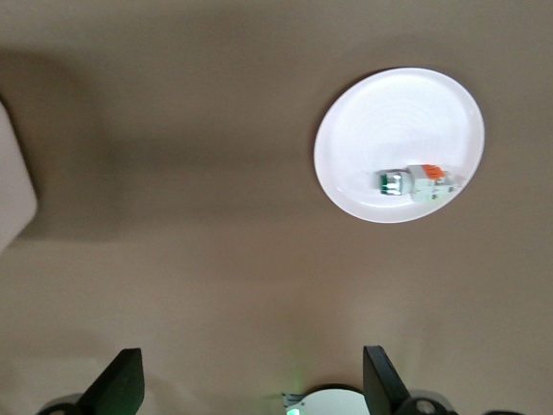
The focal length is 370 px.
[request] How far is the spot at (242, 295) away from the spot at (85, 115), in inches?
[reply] 12.9
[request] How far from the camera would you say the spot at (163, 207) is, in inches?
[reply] 19.7
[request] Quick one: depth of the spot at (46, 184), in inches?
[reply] 19.4
